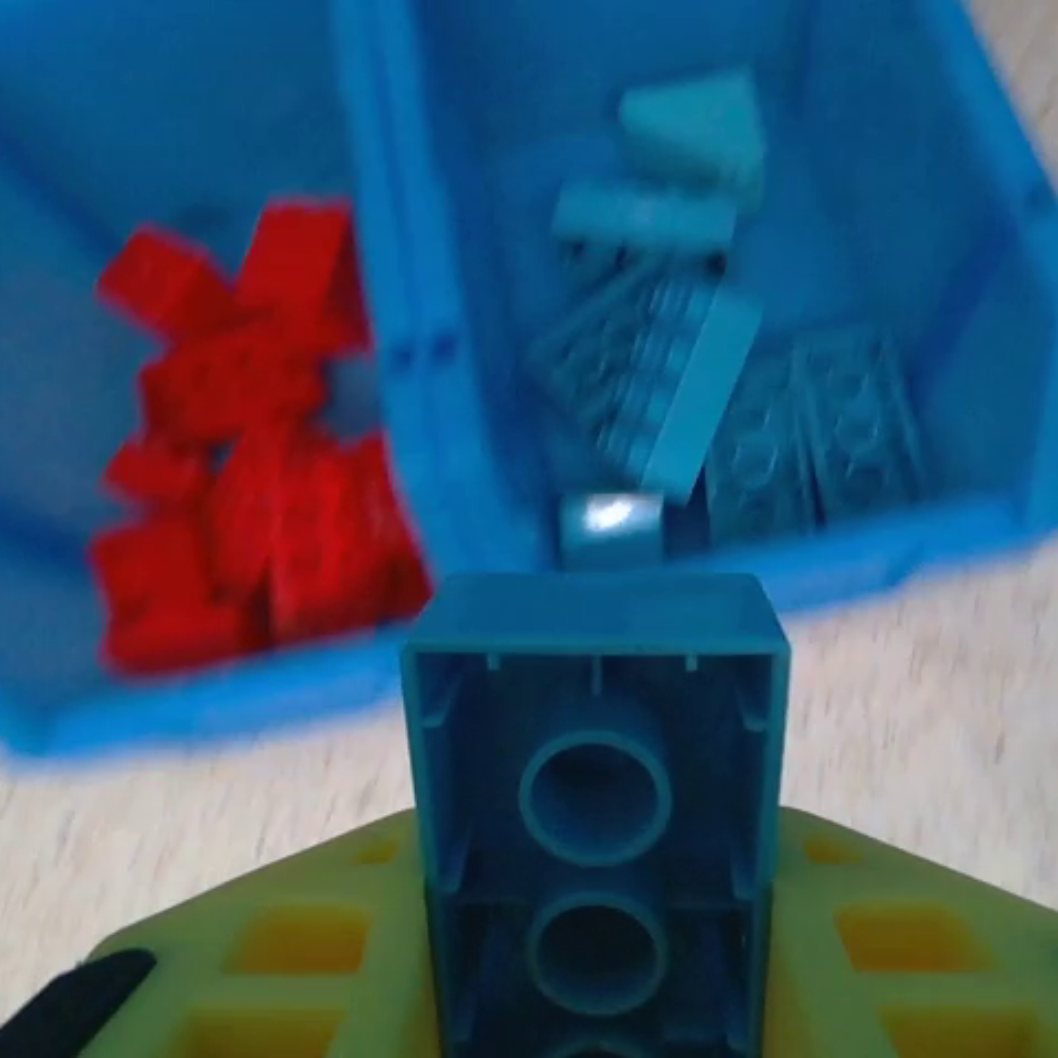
Which is nearer to the camera, would you say: the blue brick located at (583, 710) or the red lego located at (162, 281)? -> blue brick
What is the depth value of the light blue lego located at (697, 133) (cm)? Leave out the unit. -> 30.9
How much jaw opening does the red lego located at (162, 281) require (cm)? Leave out the unit. -> 4.4
Please estimate how far the blue brick located at (583, 710) lies from the light blue lego located at (697, 133). Report lengths in cm. Leave out the unit. -> 28.7
